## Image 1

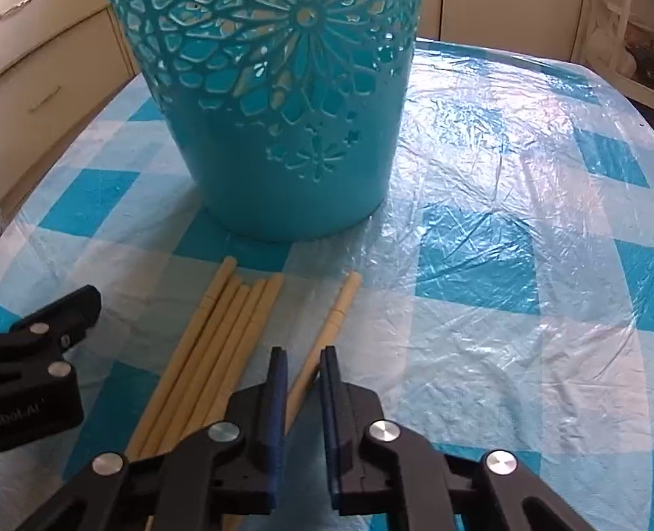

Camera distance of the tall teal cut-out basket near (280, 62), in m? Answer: The depth is 0.097 m.
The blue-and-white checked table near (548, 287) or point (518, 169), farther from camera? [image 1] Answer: Point (518, 169).
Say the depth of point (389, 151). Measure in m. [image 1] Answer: It's about 0.156 m away.
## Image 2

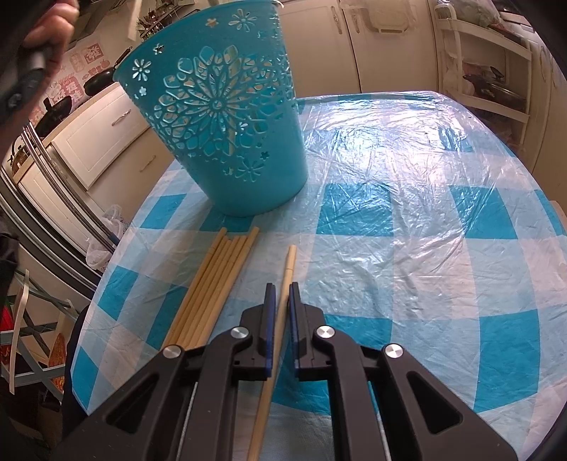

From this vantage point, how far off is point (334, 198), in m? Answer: About 0.171 m from the camera.
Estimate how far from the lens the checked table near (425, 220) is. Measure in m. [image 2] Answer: It's roughly 0.132 m from the lens.
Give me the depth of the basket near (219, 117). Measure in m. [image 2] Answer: About 0.112 m from the camera.
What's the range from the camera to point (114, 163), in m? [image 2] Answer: Depth: 0.823 m.
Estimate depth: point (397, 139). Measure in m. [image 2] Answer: Depth: 0.197 m.
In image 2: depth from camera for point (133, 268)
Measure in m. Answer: Looks like 0.194 m.
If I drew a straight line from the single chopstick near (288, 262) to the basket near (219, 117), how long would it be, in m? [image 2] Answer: About 0.102 m.
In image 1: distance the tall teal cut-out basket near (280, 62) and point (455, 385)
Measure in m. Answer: Just about 0.120 m.
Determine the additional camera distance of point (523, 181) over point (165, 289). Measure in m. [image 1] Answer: 0.033 m behind.
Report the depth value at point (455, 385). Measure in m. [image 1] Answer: It's roughly 0.123 m from the lens.
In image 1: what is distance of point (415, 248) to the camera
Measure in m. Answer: It's 0.163 m away.
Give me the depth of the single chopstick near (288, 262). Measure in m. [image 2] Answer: Roughly 0.144 m from the viewpoint.
